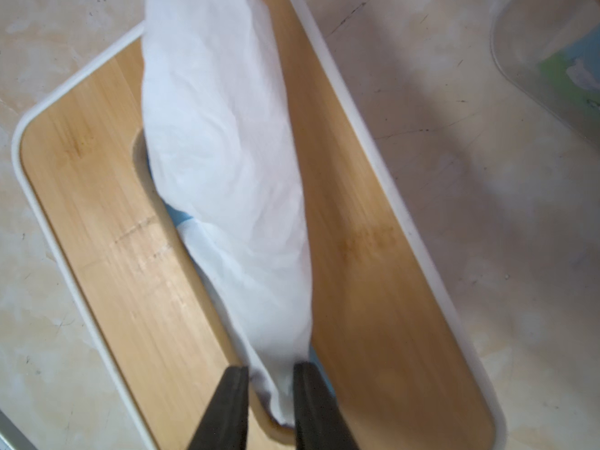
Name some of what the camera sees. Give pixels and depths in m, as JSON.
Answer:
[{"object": "tissue paper", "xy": [229, 136], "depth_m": 0.074}]

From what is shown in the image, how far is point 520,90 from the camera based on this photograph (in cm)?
15.7

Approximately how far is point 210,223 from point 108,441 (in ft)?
0.654

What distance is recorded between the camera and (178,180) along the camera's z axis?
0.268 ft

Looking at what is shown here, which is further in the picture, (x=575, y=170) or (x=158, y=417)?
(x=575, y=170)

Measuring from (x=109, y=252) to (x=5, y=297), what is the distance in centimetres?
15.8

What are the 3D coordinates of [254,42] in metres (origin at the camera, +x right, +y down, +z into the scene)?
(-0.011, -0.042, 0.073)

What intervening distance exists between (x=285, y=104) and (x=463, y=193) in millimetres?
122

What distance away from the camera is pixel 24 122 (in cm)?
10.1

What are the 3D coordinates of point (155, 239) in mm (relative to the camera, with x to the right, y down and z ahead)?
(-51, 5, 102)

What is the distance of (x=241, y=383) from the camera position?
88 millimetres

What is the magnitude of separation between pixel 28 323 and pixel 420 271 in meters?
0.241

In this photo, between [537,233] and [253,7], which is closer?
[253,7]

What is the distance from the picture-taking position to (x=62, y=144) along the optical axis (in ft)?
0.332

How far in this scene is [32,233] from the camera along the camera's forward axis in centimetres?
18.0

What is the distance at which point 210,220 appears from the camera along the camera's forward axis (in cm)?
8.3

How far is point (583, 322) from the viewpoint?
0.168 meters

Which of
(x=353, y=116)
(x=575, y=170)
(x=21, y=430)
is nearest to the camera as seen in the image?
(x=353, y=116)
